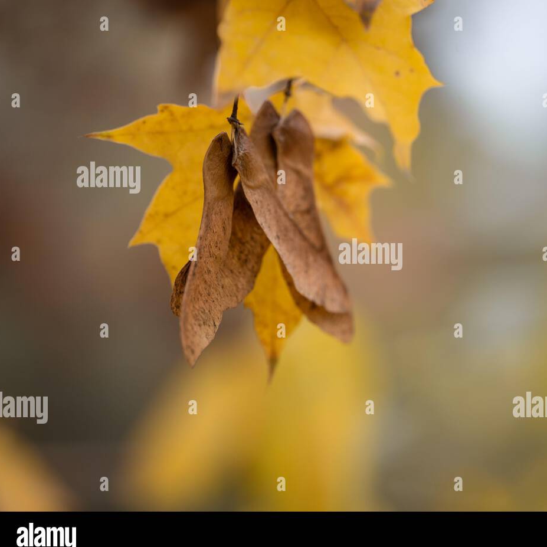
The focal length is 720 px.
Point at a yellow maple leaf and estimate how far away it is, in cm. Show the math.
Pixel: (187, 191)
Endpoints: (88, 136), (367, 209)
Apparent span = √((367 - 88)² + (209 - 136)²) = 288 px
Actual span ≈ 6.0 cm
Distance from the camera = focal length × actual span / apparent span = 720 × 6.0 / 288 = 15.0 cm
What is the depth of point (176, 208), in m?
0.15
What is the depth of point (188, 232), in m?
0.15
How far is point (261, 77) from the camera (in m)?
0.13
